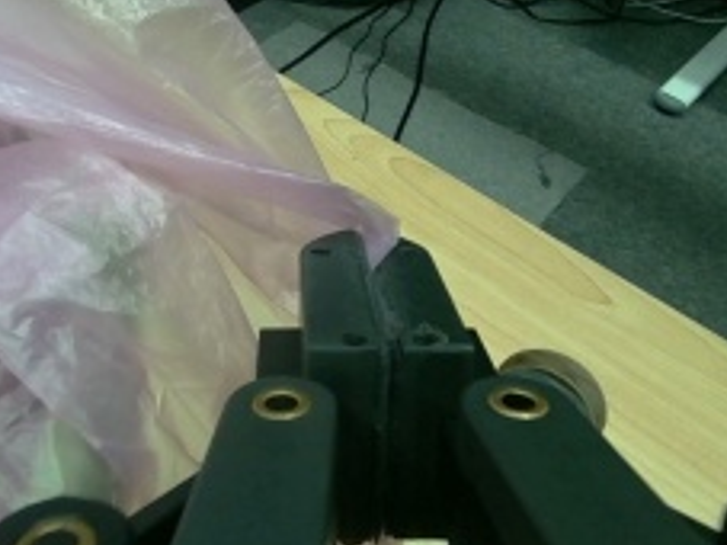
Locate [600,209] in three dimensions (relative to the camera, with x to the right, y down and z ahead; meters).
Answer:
(0.427, -0.115, 1.301)

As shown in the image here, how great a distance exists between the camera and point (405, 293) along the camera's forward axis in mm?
94

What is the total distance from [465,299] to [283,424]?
284mm

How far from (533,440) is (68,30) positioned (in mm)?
117

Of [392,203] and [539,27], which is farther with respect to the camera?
[539,27]

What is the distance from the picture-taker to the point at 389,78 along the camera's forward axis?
1463 mm

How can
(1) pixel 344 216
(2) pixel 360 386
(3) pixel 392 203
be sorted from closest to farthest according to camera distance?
1. (2) pixel 360 386
2. (1) pixel 344 216
3. (3) pixel 392 203

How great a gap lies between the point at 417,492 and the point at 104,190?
0.09m

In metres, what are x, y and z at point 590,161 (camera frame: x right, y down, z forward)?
(0.434, -0.214, 1.374)

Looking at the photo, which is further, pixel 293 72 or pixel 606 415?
pixel 293 72

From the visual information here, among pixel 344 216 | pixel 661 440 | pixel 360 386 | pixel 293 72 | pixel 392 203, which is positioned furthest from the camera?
pixel 293 72

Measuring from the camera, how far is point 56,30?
13.1cm

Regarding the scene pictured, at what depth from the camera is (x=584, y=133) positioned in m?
1.42

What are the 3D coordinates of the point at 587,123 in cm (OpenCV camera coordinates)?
(44.9, -30.2, 143.6)

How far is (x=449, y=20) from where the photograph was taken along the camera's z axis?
1607 mm

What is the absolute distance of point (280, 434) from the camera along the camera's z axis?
0.213ft

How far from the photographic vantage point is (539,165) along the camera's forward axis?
1.35 metres

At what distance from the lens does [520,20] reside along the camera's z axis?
5.351 feet

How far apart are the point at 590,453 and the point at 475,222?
1.039 ft

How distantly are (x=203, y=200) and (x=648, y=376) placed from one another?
0.26 meters

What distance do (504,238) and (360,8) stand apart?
1.37 m

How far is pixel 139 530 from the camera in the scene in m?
0.06
